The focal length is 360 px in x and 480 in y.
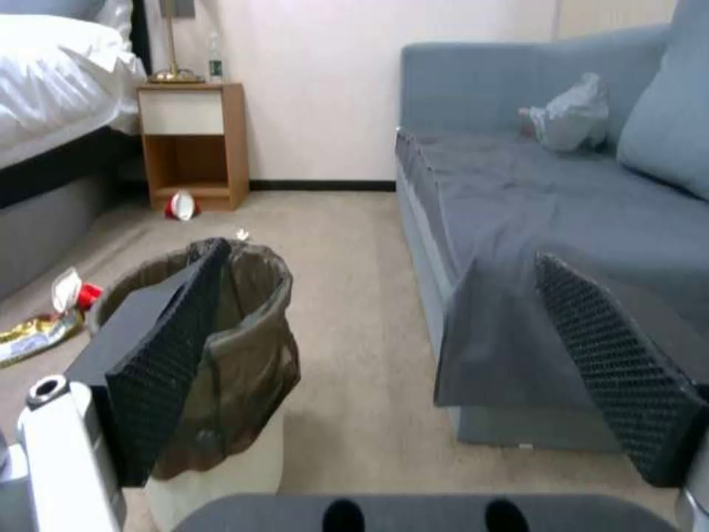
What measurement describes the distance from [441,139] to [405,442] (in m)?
0.824

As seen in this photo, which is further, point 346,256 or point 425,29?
point 425,29

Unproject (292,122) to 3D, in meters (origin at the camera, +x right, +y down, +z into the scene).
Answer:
(-0.312, -0.522, 1.753)

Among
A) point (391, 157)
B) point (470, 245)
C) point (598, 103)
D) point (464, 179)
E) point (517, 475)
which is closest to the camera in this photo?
point (470, 245)

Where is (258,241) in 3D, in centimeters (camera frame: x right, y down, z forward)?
(-36.1, -6.5, 132.6)

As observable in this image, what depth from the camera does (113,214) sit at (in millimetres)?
1534

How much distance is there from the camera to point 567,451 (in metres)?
0.614

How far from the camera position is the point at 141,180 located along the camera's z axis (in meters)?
1.781

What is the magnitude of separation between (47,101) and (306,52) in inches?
38.73

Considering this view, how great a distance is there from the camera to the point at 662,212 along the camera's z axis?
2.088ft

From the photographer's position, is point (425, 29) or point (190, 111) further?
point (425, 29)

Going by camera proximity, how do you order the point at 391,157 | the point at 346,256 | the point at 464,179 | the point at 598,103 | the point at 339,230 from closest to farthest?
the point at 464,179
the point at 598,103
the point at 346,256
the point at 339,230
the point at 391,157

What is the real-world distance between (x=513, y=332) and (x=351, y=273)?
0.687 meters

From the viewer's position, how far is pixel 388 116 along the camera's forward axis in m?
1.747

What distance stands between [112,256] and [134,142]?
0.540m

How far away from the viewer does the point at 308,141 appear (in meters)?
1.783

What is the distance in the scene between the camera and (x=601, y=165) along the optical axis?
939 millimetres

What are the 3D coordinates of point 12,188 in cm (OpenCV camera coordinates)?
(-97.8, -16.1, 101.0)

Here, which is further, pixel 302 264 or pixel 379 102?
pixel 379 102

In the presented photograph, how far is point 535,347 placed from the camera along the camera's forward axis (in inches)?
19.94

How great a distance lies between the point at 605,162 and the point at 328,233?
2.993 ft

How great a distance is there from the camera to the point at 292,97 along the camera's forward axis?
171.5 centimetres

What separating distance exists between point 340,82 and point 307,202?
17.80 inches
